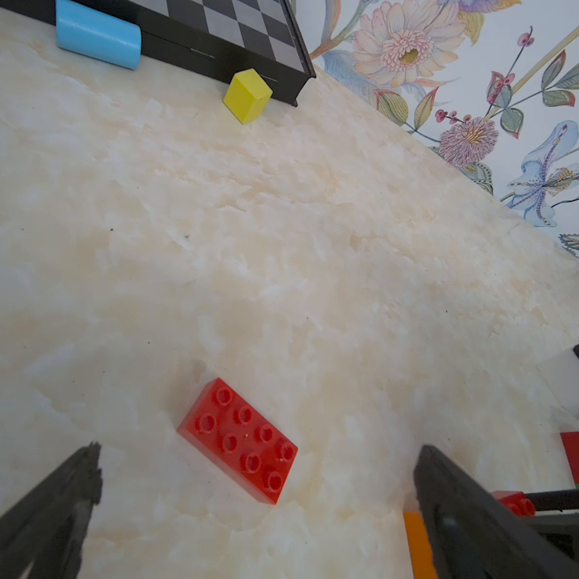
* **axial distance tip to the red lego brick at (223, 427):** 6.3 cm
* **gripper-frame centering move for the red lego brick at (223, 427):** 2.0 cm left; 5.8 cm down
